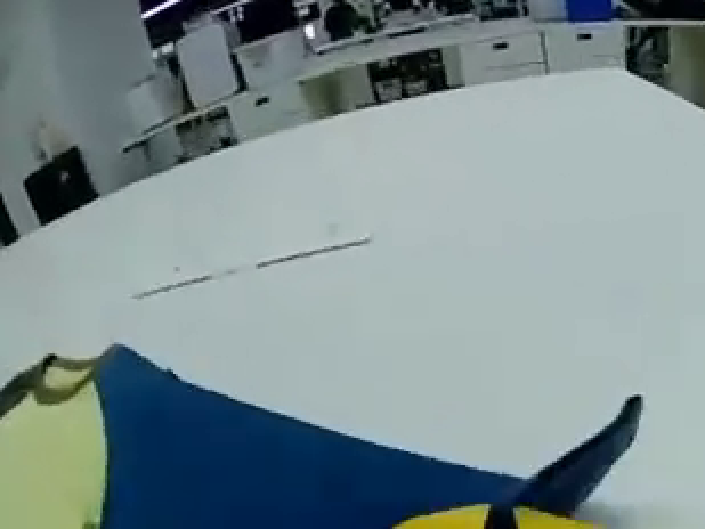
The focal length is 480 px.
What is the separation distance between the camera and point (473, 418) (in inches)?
9.28

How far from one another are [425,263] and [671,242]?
0.190 metres

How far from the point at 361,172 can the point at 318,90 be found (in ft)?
6.752

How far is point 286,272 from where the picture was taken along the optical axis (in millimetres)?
444

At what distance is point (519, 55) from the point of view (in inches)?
77.22

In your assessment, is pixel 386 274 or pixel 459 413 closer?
pixel 459 413

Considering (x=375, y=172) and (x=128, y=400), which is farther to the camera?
(x=375, y=172)

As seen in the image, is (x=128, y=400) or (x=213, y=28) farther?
(x=213, y=28)

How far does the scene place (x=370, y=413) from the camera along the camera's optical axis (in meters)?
0.266

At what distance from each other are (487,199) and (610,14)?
2046mm

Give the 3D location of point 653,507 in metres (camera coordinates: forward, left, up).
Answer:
(0.144, -0.112, -0.098)

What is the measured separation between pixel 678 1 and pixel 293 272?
258.9cm

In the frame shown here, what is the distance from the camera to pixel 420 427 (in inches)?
9.58

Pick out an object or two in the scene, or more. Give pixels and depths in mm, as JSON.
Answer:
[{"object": "blue sleeve", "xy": [284, 486], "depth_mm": 235}]

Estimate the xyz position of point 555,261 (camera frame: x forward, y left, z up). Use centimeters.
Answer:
(32.2, -14.4, 0.3)

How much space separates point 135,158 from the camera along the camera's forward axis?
9.308ft

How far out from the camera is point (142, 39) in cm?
306.4

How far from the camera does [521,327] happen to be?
0.916 ft
